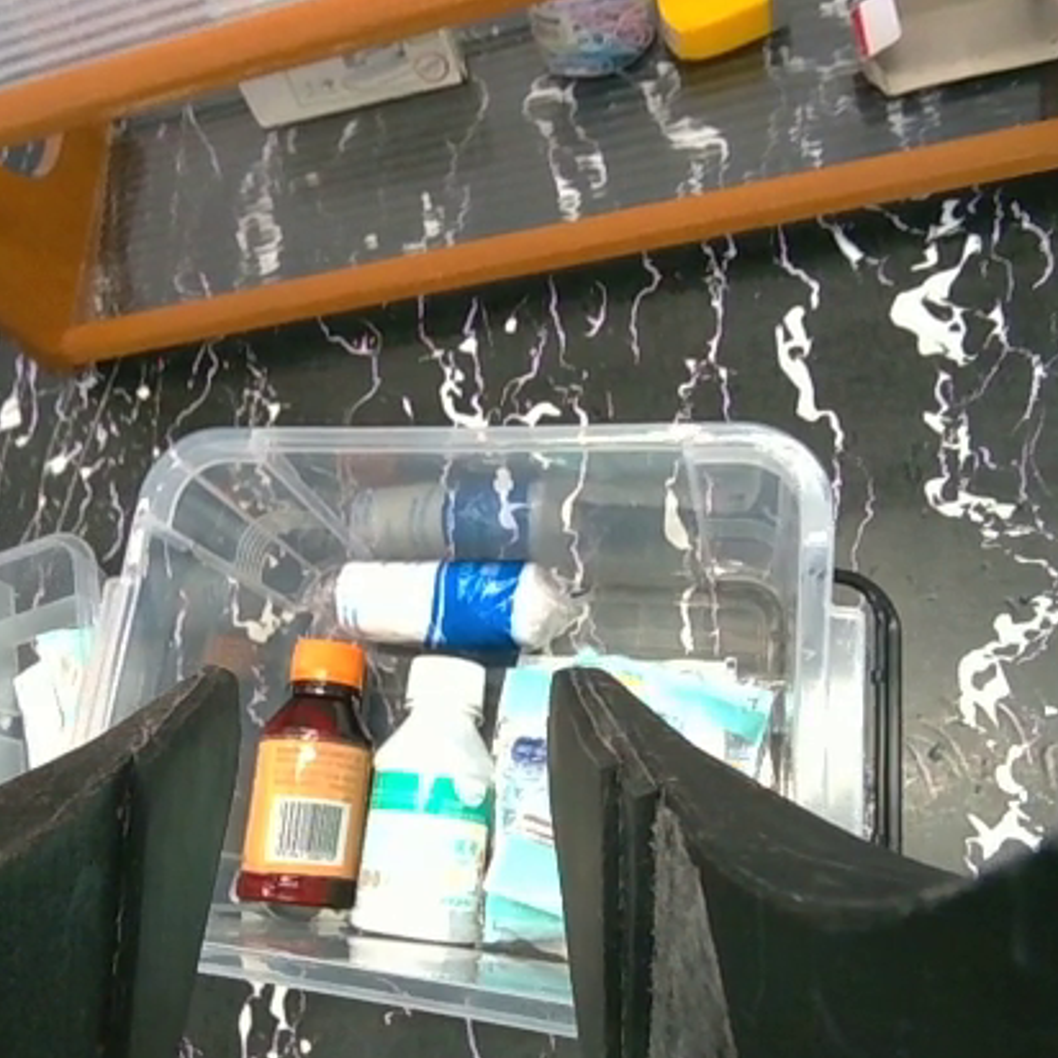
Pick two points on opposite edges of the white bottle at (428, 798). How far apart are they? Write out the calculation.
Physical span ≈ 4.3 cm
Opposite edges: (373, 791), (492, 806)
Apparent span = √((492 − 373)² + (806 − 791)²) = 120 px
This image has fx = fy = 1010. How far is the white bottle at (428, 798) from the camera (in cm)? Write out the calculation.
Distance = focal length × physical span / apparent span = 1010 × 4.3 / 120 = 36.2 cm
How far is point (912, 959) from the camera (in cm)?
4.7
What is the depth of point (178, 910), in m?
0.11
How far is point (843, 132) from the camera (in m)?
0.44
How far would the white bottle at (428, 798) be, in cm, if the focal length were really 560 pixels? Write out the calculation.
Distance = focal length × physical span / apparent span = 560 × 4.3 / 120 = 20.1 cm
